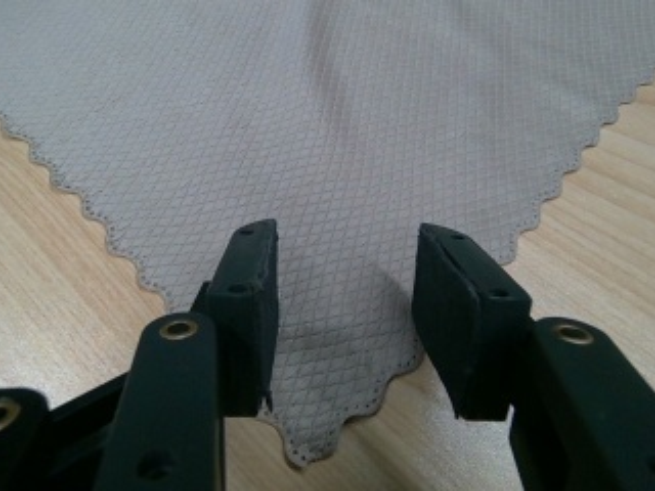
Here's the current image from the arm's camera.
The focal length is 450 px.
Input: Could you estimate how far the spot at (422, 424) is from the camera? Reply in plain English.
Output: 9.9 cm, roughly.
Input: How far does the grey cloth at (308, 131) lie from the point of view of this shot? Reply in plain English.
Output: 13.8 cm or so.
Input: between the spot at (295, 377) and the spot at (293, 88) which is further from camera
Reply in plain English.
Output: It's the spot at (293, 88).
Input: I want to know how far the grey cloth at (308, 131) is from the spot at (293, 88). Reply in plain English.
Output: About 2.0 cm.
Input: Is the spot at (338, 82) nearer to the camera than the spot at (410, 271), or the other way round? Reply in plain English.
Output: It's the spot at (410, 271).
Input: How far into the scene is the spot at (172, 266), counting from the camera? Reply in plain English.
Output: Maybe 11.3 cm.
